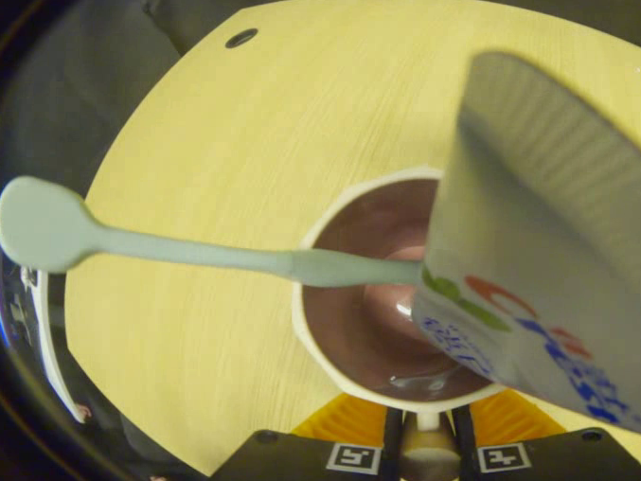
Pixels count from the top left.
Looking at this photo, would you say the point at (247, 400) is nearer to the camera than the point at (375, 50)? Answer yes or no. Yes
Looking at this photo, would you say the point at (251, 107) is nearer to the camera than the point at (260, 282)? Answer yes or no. No
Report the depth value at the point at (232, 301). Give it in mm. Roughly 240mm.
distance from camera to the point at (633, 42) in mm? Estimated at 145mm.
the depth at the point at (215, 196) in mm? 274mm, roughly.
